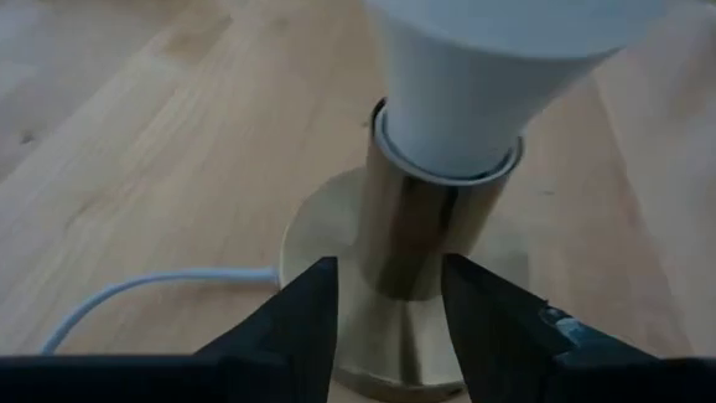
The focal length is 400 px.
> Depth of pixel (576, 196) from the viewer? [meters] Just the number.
0.206
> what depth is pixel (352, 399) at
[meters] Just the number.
0.135
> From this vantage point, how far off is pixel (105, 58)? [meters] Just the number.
0.248
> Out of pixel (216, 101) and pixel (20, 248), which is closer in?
pixel (20, 248)
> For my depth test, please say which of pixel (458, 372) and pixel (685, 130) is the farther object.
pixel (685, 130)
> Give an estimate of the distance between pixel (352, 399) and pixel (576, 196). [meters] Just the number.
0.151
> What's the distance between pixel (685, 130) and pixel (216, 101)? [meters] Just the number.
0.286
